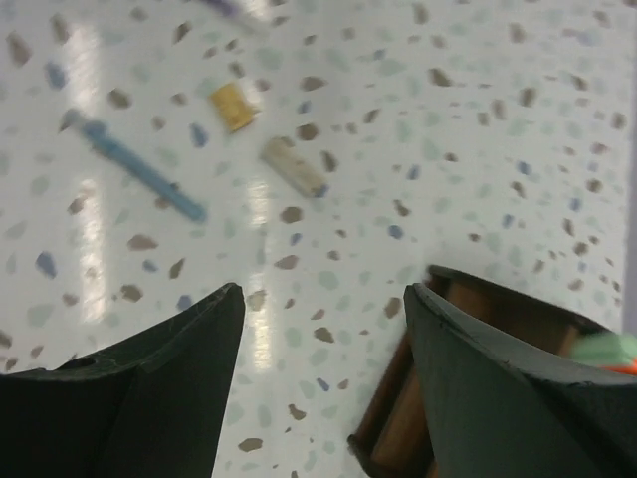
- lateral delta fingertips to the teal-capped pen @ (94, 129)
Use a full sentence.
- Relative to the jaws, the side-to-side position of the teal-capped pen is 17.0 centimetres left.
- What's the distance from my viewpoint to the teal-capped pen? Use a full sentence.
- The teal-capped pen is at a depth of 28.4 centimetres.
